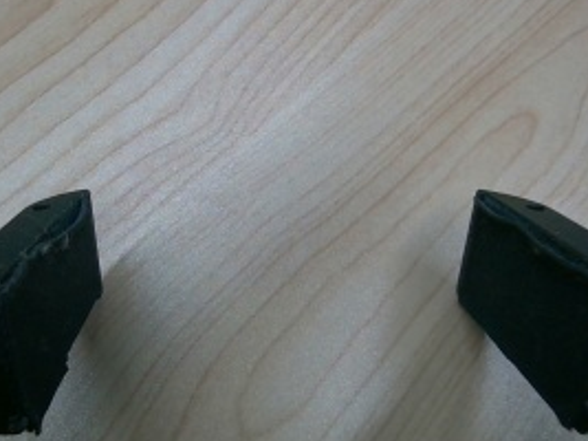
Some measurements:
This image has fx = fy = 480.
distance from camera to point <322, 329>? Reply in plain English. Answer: It's roughly 3.9 in from the lens.
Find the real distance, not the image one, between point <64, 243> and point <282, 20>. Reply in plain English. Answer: Around 3.7 in, point to point.
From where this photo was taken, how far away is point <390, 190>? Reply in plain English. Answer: Approximately 4.6 in.
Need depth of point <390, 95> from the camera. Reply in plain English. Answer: The depth is 5.1 in.
